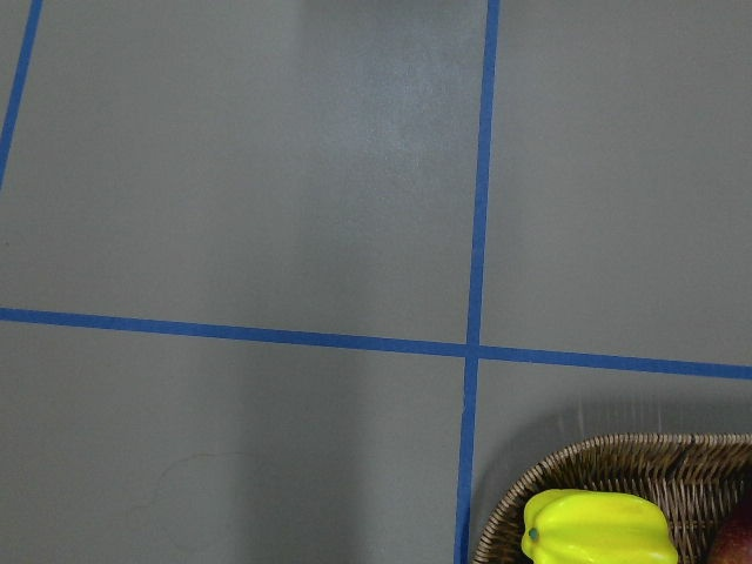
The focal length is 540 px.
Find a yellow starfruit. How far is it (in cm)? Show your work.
Location: (572, 525)
Edge pixels: (525, 526), (667, 526)
Size in the image = 667 - 525 = 142 px
Physical size: about 9.2 cm
Distance from the camera = focal length * physical size / size in the image = 540 * 9.2 / 142 = 35.0 cm
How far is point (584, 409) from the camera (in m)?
0.41
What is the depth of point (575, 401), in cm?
41.0
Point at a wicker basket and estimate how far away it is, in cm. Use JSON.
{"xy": [693, 475], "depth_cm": 38.9}
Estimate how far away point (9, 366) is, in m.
0.42
